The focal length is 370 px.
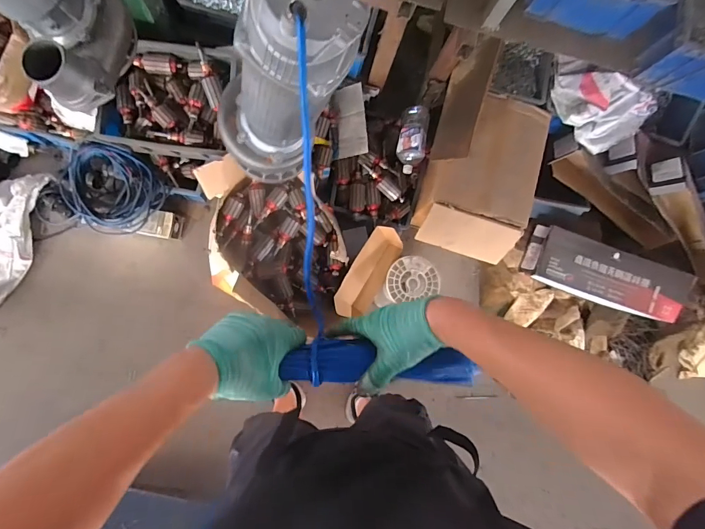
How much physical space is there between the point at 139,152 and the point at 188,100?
261mm

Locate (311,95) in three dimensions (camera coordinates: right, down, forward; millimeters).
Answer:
(-47, -194, 426)

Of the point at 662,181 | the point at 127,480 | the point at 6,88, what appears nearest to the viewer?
the point at 127,480

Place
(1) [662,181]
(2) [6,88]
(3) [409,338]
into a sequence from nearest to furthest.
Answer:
(3) [409,338]
(2) [6,88]
(1) [662,181]

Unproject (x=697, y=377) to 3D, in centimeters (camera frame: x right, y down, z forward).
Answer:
(141.4, 46.4, 161.4)

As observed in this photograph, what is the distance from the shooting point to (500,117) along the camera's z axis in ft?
4.083

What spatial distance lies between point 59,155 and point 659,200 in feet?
7.469

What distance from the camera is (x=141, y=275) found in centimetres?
142.4

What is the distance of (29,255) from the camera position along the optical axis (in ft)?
4.235

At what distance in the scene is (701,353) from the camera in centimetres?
155.8

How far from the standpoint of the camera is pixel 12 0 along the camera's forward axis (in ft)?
1.688

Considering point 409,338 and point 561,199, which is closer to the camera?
point 409,338

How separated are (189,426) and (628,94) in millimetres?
1718

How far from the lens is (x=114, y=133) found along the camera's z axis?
1.110 metres

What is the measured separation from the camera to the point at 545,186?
1.357 m

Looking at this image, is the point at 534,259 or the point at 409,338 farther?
the point at 534,259

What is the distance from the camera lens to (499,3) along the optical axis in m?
0.910

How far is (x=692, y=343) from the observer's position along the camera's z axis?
1568mm

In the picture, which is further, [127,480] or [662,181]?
[662,181]

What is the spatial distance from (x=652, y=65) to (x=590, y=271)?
2.129 feet

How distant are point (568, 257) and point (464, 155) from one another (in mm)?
556

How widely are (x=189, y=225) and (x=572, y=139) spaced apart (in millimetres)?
1413

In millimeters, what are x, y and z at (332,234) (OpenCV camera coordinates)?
(-72, -105, 1294)
